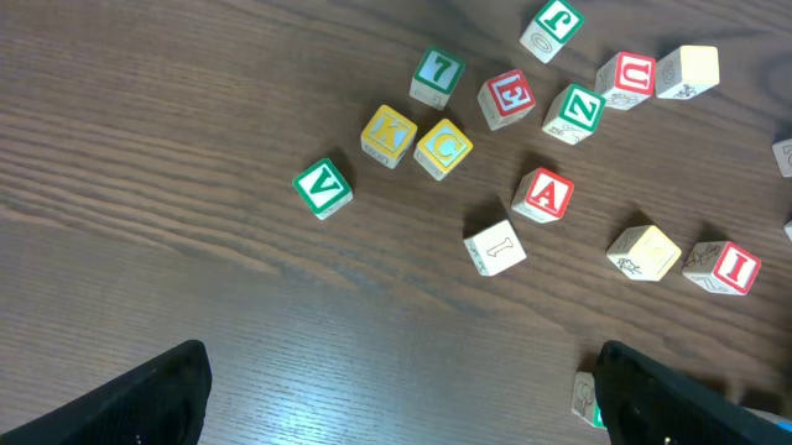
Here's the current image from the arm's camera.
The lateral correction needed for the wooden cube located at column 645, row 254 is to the right.
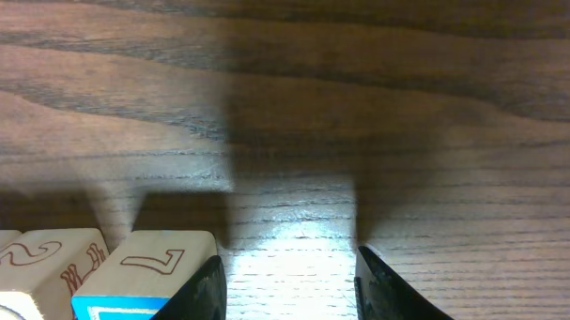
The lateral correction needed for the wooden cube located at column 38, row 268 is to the left.
